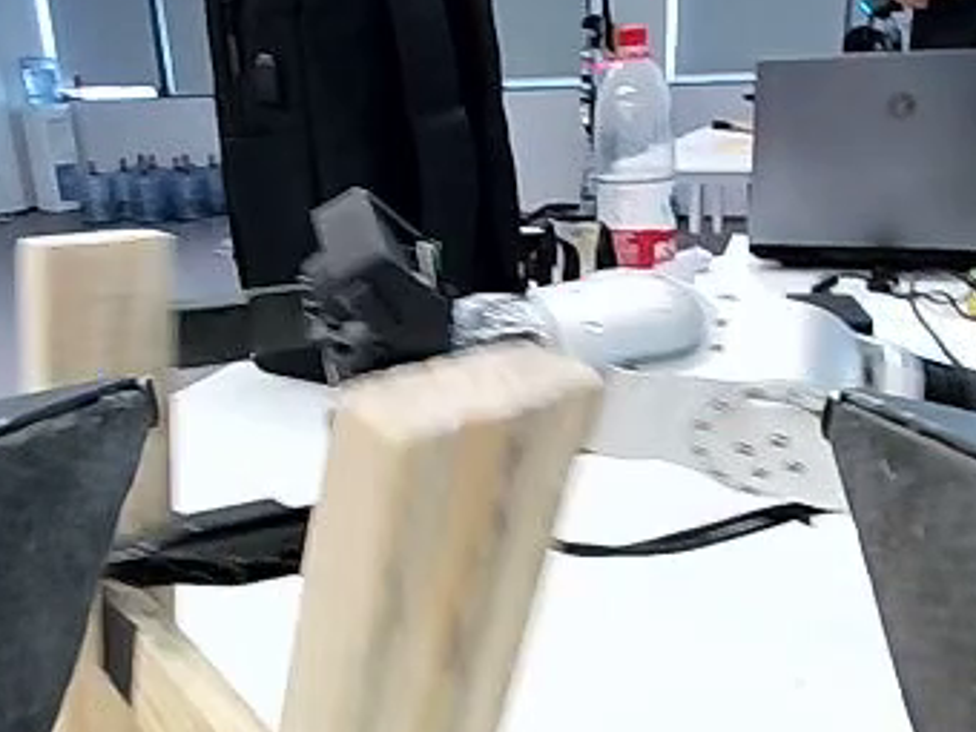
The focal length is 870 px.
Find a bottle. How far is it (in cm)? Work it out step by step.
Pixel: (635, 147)
Edge pixels: (594, 149), (671, 146)
Size in pixels = sqrt((671 - 594)^2 + (149 - 146)^2) = 77 px
True size ≈ 7.9 cm
Distance = focal length * true size / size in pixels = 870 * 7.9 / 77 = 89.3 cm
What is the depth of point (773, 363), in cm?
27.3
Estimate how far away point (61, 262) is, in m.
0.19
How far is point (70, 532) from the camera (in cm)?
8.2
